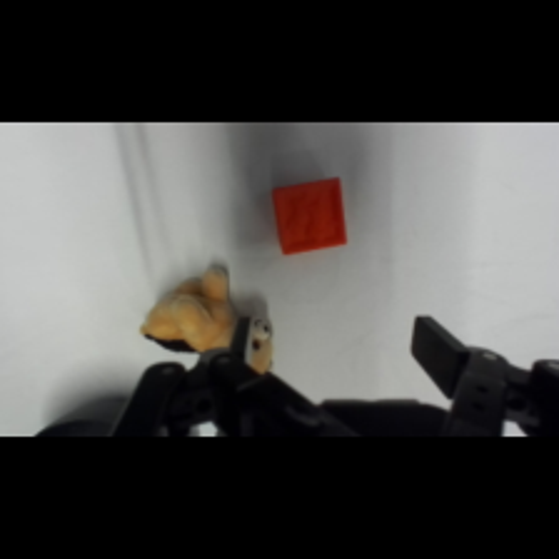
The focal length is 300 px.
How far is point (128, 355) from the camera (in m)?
0.32
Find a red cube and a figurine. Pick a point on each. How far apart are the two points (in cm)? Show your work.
Red cube: pixel (310, 215), depth ≈ 24.9 cm
Figurine: pixel (193, 313), depth ≈ 24.7 cm
Offset in the image plane ≈ 12.5 cm
Depth offset = 24.9 − 24.7 = 0.2 cm
Total distance = √(offset in the image plane² + depth offset²) = √(12.5² + 0.2²) = 12.5 cm
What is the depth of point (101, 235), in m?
0.29
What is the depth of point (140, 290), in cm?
30.6
